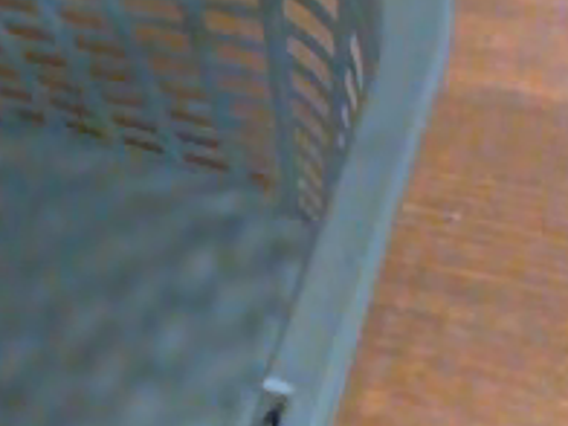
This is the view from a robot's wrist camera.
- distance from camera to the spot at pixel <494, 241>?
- ~20.1 inches.
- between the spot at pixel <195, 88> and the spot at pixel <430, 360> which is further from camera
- The spot at pixel <430, 360>.
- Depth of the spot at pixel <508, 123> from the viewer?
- ~20.9 inches.
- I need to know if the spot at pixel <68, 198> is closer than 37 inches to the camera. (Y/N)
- Y.
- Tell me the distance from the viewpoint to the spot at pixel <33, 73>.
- ~18.1 inches.
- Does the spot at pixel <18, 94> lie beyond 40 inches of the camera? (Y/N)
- N.
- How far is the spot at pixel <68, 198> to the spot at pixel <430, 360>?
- ~8.3 inches.
